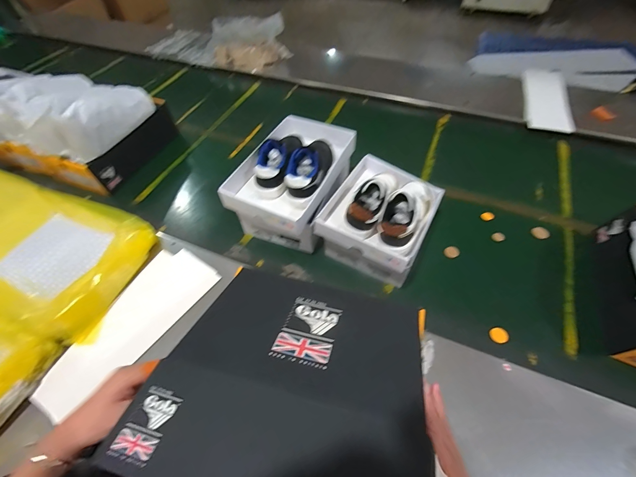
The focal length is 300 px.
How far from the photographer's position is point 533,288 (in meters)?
0.632

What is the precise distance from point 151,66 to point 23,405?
1290 millimetres

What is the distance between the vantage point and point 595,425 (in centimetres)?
45.4

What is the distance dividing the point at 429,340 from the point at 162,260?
1.899ft

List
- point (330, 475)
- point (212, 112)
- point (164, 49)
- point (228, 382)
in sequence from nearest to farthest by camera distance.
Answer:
1. point (330, 475)
2. point (228, 382)
3. point (212, 112)
4. point (164, 49)

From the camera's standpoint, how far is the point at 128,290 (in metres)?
0.613

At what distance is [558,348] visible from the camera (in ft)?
1.824

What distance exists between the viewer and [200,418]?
0.303 m

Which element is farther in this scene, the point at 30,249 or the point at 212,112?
the point at 212,112

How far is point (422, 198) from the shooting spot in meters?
0.597

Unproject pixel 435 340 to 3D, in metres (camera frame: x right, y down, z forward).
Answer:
(0.216, 0.188, 0.543)

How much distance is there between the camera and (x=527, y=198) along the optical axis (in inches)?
29.71

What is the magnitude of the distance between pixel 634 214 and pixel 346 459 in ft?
2.500

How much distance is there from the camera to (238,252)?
2.276ft

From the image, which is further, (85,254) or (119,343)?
(85,254)

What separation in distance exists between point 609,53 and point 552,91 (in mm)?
717

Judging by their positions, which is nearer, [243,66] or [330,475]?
[330,475]

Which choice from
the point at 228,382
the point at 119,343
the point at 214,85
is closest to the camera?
the point at 228,382

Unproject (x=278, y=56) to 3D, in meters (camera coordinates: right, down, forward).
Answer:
(-0.161, -0.745, 1.211)

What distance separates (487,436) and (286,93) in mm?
1145

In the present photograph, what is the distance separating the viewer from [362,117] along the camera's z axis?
100.9cm

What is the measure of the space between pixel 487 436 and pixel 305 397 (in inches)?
13.62

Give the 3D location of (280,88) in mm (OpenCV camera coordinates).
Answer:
(-143, -575, 1135)
